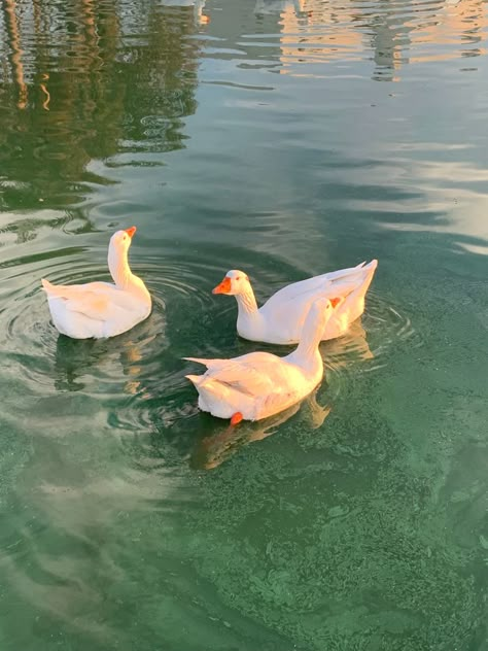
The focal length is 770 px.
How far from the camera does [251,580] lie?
4.36 m

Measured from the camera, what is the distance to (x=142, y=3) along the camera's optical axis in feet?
89.4

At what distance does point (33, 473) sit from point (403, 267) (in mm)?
4431

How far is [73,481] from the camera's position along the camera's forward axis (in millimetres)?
5062

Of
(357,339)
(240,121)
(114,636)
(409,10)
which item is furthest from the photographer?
(409,10)

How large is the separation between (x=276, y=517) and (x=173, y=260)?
150 inches

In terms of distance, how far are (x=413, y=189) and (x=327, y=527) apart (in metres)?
6.23

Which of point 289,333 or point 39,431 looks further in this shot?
point 289,333

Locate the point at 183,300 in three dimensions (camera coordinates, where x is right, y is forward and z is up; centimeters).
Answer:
(-56, 722, 24)

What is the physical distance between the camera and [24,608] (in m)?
4.16

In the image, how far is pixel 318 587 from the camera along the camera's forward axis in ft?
14.2

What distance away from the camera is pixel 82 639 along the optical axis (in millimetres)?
3994

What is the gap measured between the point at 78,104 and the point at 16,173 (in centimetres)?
379

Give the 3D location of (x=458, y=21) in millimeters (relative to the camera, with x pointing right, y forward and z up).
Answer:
(6133, 22078, 8691)

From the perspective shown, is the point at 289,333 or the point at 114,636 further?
the point at 289,333

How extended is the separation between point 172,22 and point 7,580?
69.9 ft

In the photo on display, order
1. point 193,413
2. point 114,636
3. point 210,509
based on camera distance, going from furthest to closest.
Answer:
1. point 193,413
2. point 210,509
3. point 114,636

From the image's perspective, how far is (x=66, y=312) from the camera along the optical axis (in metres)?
6.41

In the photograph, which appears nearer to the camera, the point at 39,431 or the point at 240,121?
the point at 39,431

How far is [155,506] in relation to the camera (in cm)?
482

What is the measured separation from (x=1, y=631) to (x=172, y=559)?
99cm

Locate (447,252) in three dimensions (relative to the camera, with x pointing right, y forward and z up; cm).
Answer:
(216, 822, 77)

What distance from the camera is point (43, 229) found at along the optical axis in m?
8.62
